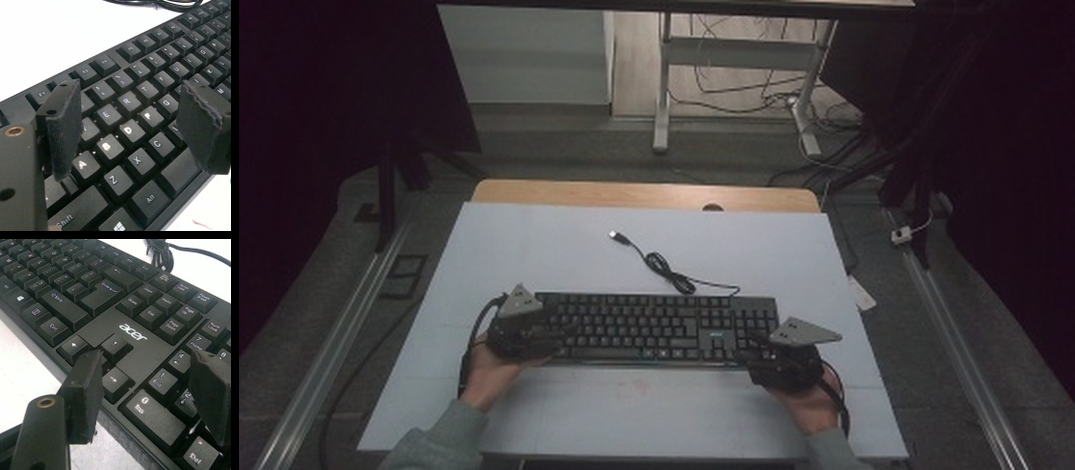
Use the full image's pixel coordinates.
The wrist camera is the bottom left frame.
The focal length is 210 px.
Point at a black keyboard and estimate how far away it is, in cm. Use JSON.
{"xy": [131, 330], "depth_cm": 15.1}
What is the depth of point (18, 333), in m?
0.167
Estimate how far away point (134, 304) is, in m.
0.161
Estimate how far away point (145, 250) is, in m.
0.254
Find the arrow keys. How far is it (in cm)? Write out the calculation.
Pixel: (117, 349)
Opposite edges: (106, 356), (124, 340)
Apparent size = sqrt((124 - 106)^2 + (356 - 340)^2) = 24 px
Actual size: about 1.7 cm
Depth = focal length * actual size / apparent size = 210 * 1.7 / 24 = 14.9 cm
